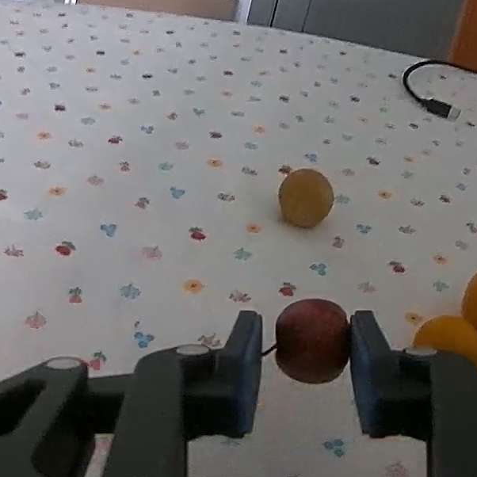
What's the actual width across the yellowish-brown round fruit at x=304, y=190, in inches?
1.0
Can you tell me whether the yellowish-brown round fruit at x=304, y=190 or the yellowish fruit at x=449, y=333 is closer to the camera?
yellowish fruit
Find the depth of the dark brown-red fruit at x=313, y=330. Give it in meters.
0.137
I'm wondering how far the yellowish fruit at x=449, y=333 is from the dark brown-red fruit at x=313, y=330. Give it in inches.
3.2
